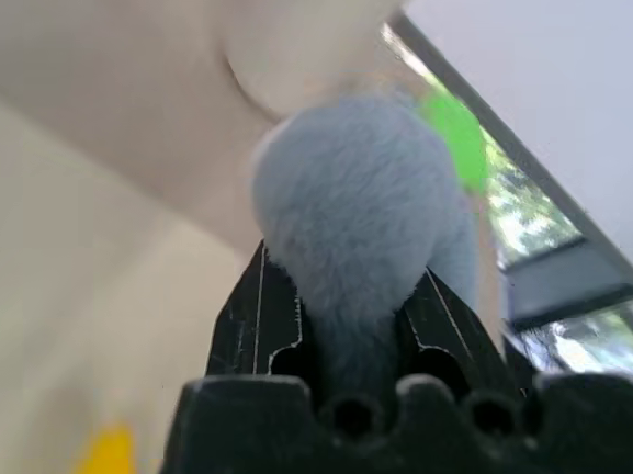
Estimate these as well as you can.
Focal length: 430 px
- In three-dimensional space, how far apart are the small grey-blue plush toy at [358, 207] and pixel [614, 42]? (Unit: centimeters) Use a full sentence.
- The small grey-blue plush toy at [358, 207] and pixel [614, 42] sit about 58.8 centimeters from each other.
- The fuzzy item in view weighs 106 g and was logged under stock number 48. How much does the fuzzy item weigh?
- The fuzzy item weighs 106 g.
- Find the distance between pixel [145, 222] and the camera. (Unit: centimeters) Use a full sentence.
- The distance from the camera to pixel [145, 222] comes out to 19.3 centimeters.
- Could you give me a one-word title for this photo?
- Grasp
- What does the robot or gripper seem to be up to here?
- It seems to be picking up or carrying a soft, fuzzy object.
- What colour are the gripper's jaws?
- Black
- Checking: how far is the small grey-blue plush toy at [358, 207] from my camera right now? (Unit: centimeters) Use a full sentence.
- The camera sees the small grey-blue plush toy at [358, 207] at a depth of 6.8 centimeters.
